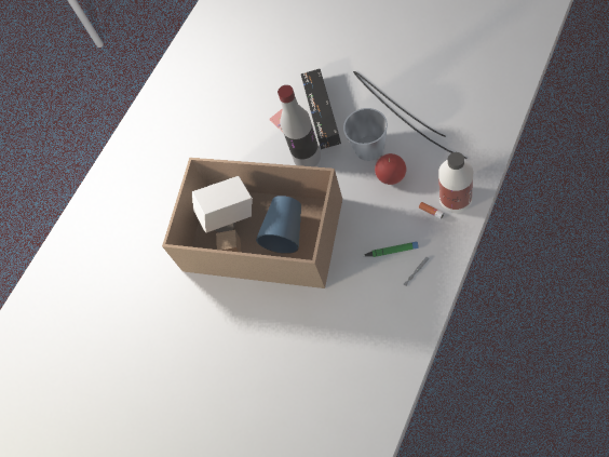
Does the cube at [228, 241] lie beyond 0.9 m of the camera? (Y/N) Y
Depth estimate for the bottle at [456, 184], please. About 1.34 m
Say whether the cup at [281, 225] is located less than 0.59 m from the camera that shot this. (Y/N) N
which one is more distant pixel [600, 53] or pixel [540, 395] Pixel [600, 53]
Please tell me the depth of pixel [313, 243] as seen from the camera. About 1.46 m
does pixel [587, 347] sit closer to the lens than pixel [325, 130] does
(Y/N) N
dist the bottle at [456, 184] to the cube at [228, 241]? About 0.46 m
